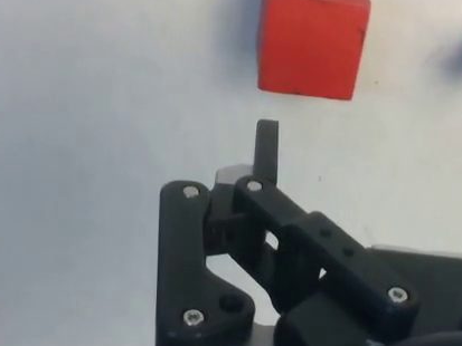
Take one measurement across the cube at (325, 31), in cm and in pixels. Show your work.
Real size ≈ 5.1 cm
Edge pixels: (258, 25), (365, 36)
Apparent size = sqrt((365 - 258)^2 + (36 - 25)^2) = 108 px
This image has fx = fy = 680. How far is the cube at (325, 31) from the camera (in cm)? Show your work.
Depth = focal length * real size / apparent size = 680 * 5.1 / 108 = 32.1 cm
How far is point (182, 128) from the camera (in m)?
0.408
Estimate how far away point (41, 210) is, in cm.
43.9
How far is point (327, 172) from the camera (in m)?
0.434
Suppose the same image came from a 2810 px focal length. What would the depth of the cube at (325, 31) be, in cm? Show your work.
Depth = focal length * real size / apparent size = 2810 * 5.1 / 108 = 132.7 cm
